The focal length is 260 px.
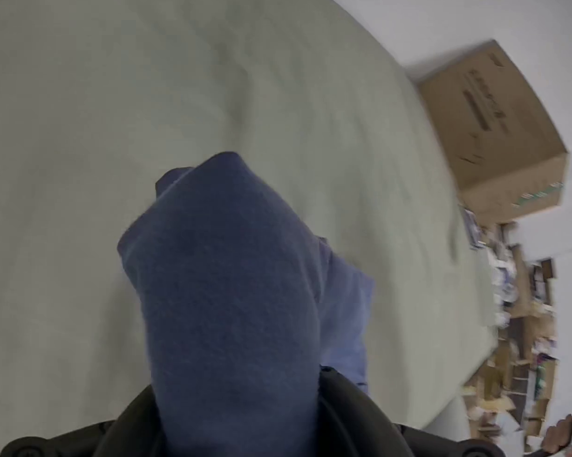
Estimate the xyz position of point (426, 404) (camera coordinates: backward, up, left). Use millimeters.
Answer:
(-337, -283, -244)

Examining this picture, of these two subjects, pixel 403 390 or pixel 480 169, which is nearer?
pixel 403 390

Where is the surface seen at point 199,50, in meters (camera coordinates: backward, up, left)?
(-0.219, 0.183, 0.082)

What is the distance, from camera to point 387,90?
0.60 meters

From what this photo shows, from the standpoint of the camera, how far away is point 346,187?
0.31m

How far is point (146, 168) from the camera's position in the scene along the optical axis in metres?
0.16

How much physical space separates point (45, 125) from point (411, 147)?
2.134 feet

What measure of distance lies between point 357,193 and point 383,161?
0.13 metres

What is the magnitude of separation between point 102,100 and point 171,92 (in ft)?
0.19

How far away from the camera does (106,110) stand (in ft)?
0.48

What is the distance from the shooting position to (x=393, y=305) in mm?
315

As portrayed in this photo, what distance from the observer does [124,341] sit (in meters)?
0.12

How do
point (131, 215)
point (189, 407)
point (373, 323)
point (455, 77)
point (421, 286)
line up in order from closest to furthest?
point (189, 407), point (131, 215), point (373, 323), point (421, 286), point (455, 77)

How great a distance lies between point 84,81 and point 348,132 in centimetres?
32.5

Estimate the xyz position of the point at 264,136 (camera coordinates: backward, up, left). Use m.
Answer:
(-0.240, 0.087, 0.019)

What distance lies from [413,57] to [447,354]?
1154 millimetres

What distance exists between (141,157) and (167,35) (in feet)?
0.49

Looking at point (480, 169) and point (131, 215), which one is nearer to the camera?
point (131, 215)

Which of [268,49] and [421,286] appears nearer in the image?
[268,49]

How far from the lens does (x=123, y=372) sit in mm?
115

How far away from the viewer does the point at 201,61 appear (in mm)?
217

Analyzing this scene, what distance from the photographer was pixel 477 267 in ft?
2.64

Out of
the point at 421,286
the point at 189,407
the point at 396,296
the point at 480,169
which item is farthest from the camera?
the point at 480,169
